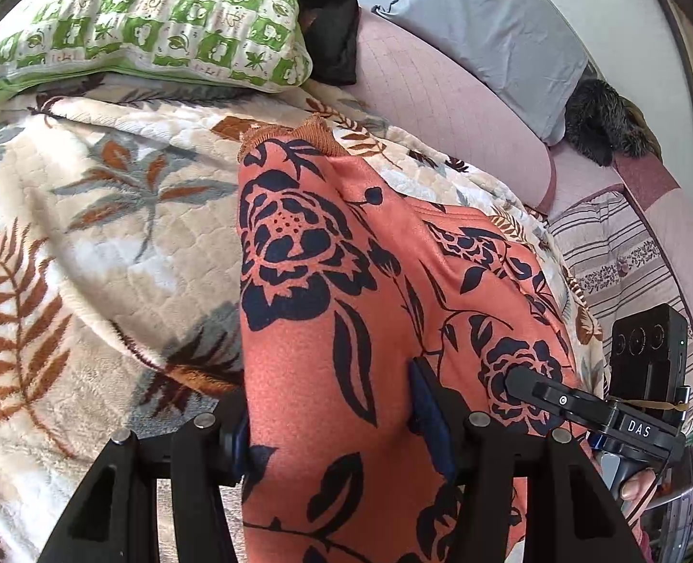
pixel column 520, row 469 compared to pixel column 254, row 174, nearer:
Pixel column 520, row 469
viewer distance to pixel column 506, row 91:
53.0 cm
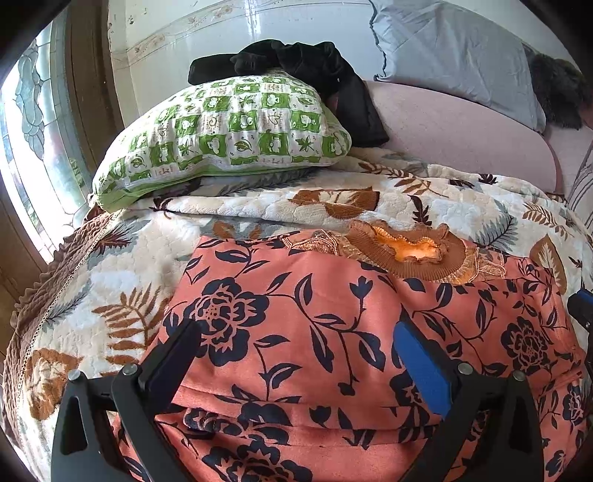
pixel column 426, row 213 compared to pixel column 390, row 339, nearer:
Pixel column 390, row 339
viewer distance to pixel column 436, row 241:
23.5 cm
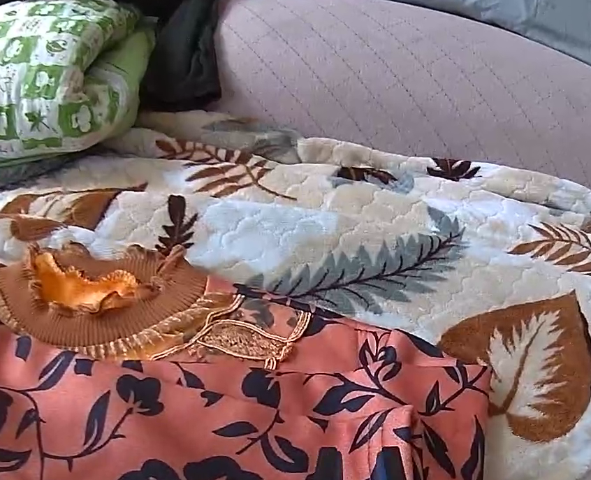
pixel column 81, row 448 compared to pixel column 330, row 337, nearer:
Pixel column 81, row 448
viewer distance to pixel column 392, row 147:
46.5 cm
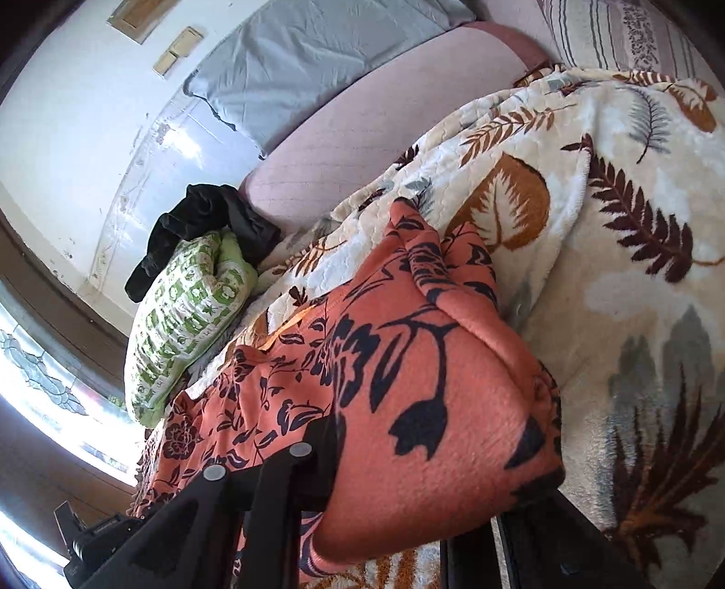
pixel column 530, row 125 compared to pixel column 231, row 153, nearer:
Pixel column 530, row 125
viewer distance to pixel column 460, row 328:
8.2 cm
